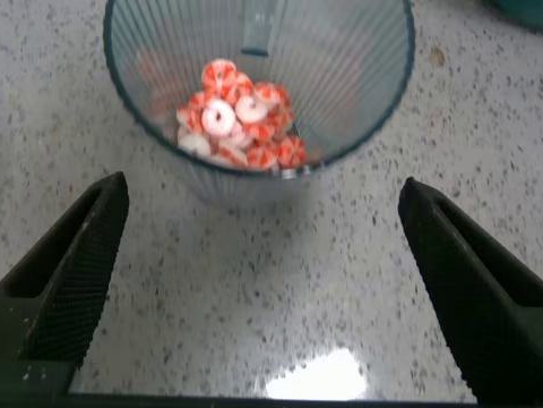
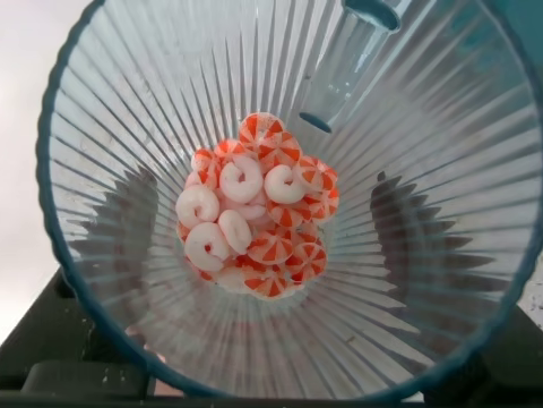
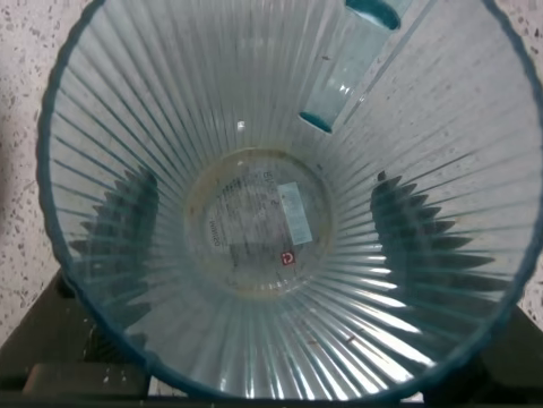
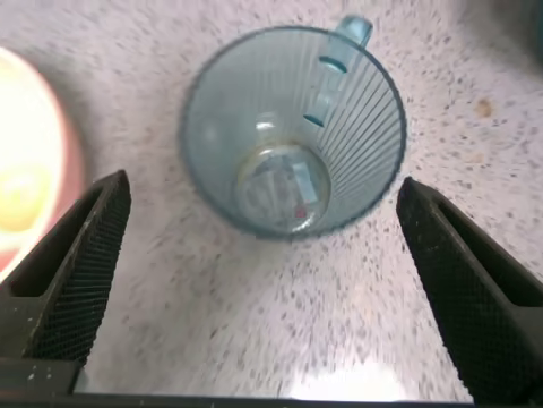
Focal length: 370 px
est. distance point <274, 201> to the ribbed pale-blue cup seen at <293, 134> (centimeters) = 4.4
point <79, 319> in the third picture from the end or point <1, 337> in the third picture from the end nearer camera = point <79, 319> in the third picture from the end
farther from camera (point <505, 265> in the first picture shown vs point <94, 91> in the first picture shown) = point <94, 91> in the first picture shown
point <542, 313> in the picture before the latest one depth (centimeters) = 16.5
